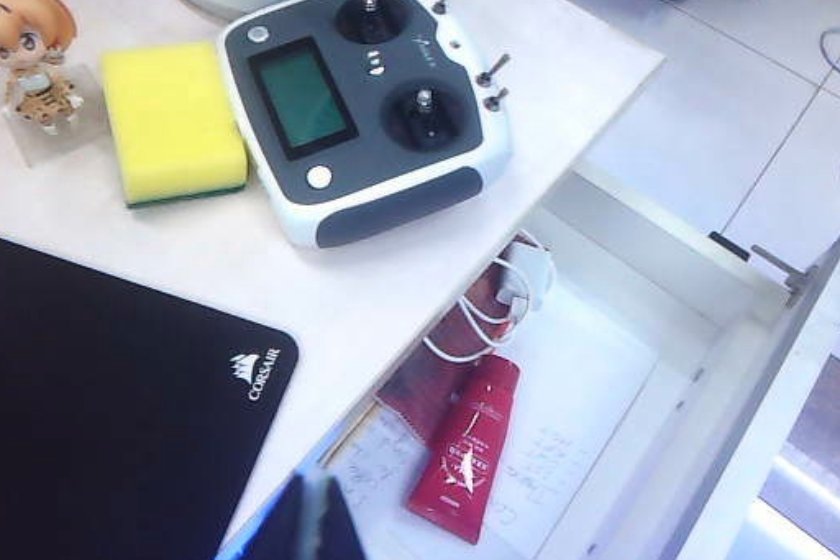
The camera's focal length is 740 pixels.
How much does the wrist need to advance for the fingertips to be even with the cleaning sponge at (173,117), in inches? ~14 inches
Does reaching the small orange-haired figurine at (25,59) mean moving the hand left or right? Left
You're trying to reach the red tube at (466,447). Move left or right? Right
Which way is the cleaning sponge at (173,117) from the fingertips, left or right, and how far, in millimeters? Left 121 millimeters
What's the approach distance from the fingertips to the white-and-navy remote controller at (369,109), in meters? ~0.34 meters
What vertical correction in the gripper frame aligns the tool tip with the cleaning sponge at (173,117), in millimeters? Down 97 millimeters
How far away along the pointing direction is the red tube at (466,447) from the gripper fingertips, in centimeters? ~30 centimeters
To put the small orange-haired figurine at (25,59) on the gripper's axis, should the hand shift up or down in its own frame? Down
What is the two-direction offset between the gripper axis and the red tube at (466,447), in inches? Right 2 inches; down 13 inches
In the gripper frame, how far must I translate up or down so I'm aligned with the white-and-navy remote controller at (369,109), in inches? Down 4 inches
